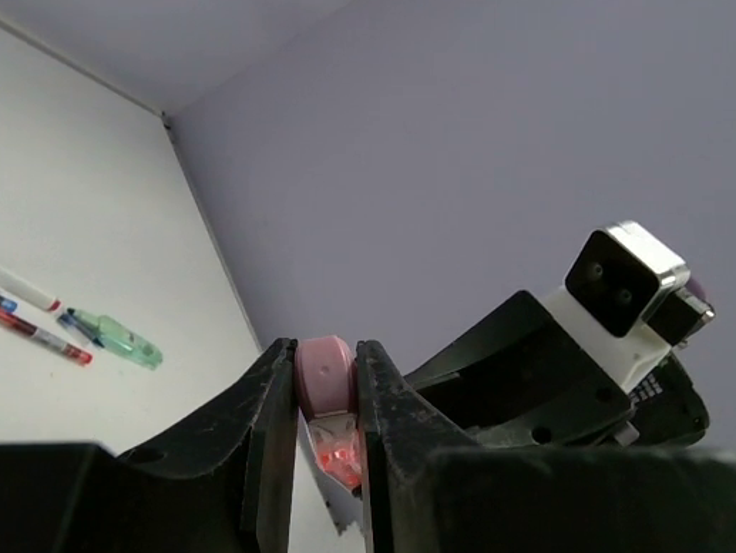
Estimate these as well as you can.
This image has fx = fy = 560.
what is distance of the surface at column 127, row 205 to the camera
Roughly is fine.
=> 67 centimetres from the camera.
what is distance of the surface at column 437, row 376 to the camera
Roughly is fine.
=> 23 centimetres from the camera.
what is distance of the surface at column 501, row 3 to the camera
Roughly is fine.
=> 82 centimetres from the camera.
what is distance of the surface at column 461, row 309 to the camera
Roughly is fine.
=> 80 centimetres from the camera.
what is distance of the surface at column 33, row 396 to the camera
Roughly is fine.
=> 41 centimetres from the camera.
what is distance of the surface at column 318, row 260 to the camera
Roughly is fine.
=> 87 centimetres from the camera.
